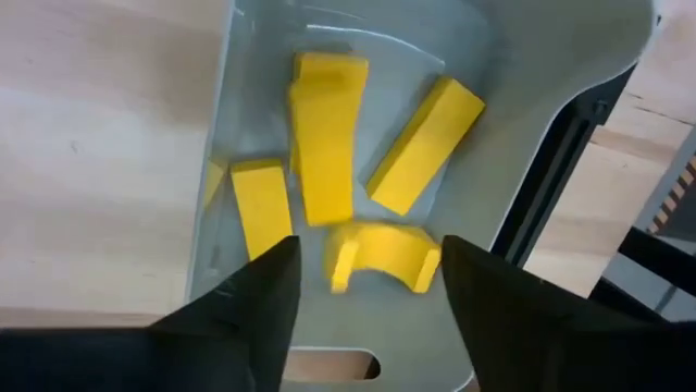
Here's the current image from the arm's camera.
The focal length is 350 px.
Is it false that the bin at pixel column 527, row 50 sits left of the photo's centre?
yes
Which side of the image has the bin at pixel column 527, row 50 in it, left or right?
right
